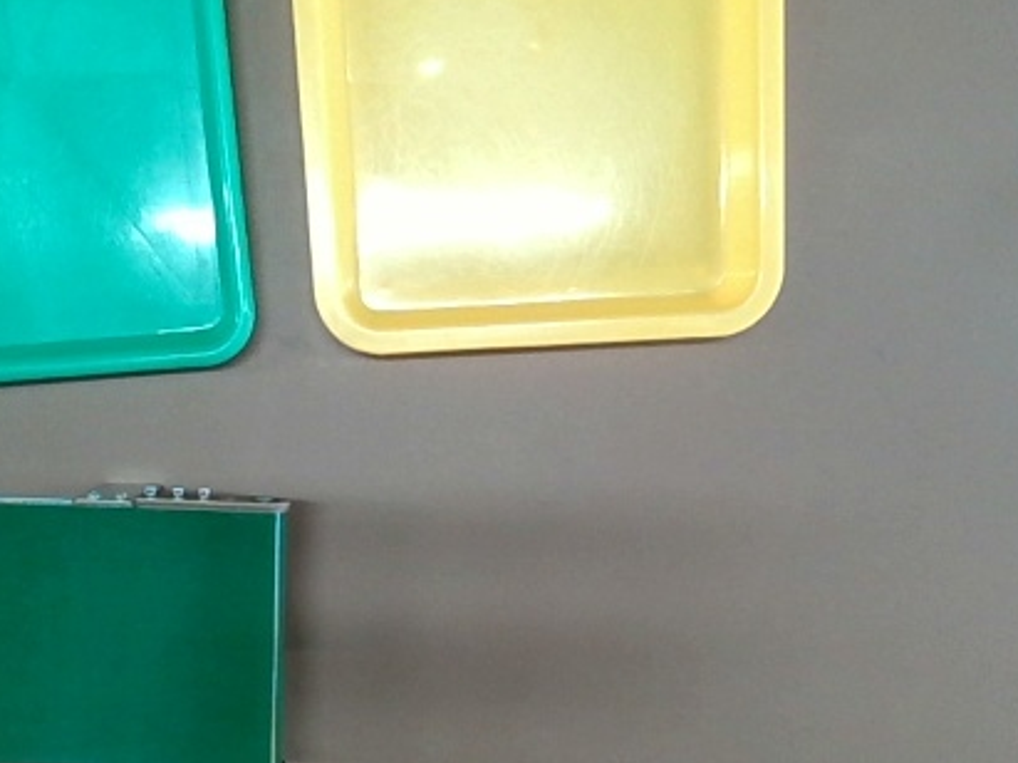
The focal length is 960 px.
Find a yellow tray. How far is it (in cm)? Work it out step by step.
Position in the image: (543, 70)
Edge pixels: (303, 122), (781, 122)
Size in pixels = 781 - 303 = 478 px
Real size ≈ 26.4 cm
Distance from the camera = focal length × real size / size in pixels = 960 × 26.4 / 478 = 53.0 cm
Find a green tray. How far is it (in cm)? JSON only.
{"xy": [3, 65], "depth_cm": 54.1}
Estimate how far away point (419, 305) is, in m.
0.563
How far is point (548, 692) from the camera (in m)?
0.596
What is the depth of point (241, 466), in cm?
57.5
